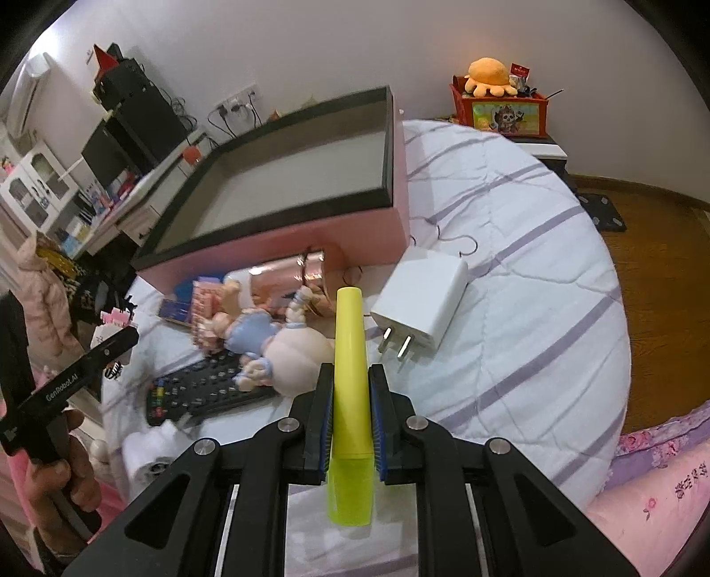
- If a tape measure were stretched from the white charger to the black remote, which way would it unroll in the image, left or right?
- left
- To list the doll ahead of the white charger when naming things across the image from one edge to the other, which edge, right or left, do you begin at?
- left
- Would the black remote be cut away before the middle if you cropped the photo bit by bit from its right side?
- no
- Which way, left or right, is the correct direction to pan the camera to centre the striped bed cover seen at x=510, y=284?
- right
